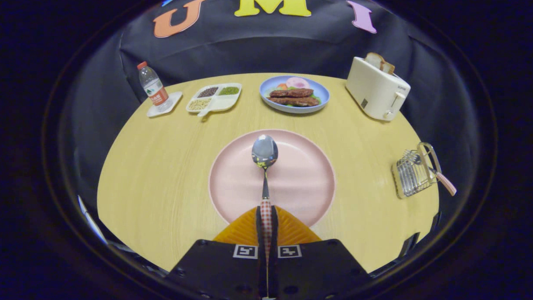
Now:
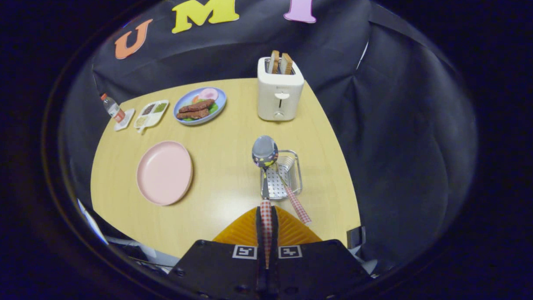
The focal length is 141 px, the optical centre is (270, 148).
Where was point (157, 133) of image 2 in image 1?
[234, 120]
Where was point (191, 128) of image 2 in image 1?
[293, 117]
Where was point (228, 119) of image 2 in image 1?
[337, 113]
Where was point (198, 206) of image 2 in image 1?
[349, 223]
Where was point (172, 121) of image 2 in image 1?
[257, 107]
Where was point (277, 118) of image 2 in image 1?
[386, 117]
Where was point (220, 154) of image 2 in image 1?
[352, 152]
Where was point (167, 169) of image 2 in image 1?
[279, 173]
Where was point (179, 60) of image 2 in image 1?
[242, 46]
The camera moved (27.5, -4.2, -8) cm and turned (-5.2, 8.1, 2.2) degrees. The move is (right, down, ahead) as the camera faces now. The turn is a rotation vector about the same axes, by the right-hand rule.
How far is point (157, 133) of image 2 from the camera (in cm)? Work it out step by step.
Same point in image 1: (234, 120)
Lens distortion: too large to triangulate
Estimated depth ≈ 38.4 cm
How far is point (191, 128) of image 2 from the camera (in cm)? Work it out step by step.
Same point in image 1: (293, 117)
Lens distortion: too large to triangulate
Estimated depth ≈ 41.4 cm
